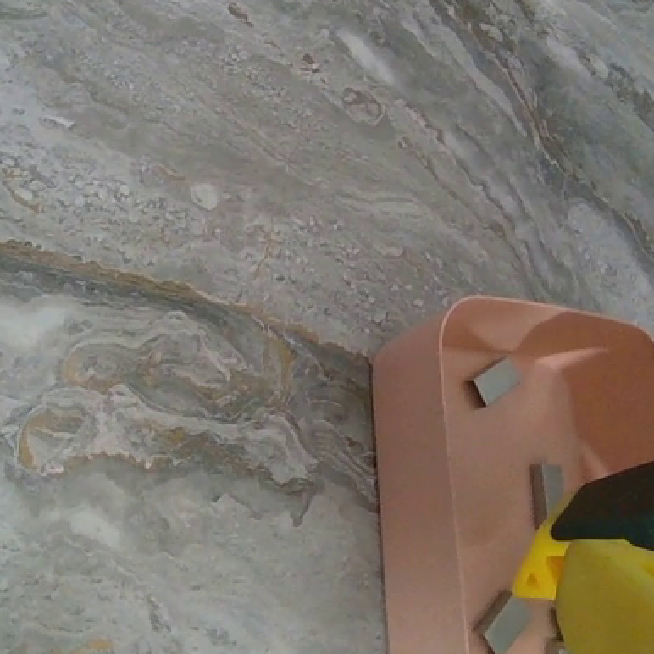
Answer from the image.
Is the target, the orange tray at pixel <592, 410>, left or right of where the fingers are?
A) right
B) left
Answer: A
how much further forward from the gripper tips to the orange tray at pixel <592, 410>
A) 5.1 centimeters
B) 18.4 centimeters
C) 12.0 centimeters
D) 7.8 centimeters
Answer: B
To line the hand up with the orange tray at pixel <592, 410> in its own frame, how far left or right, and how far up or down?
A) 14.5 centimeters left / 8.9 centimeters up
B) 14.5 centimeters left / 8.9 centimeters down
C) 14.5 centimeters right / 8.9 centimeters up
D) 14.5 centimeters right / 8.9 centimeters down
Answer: D
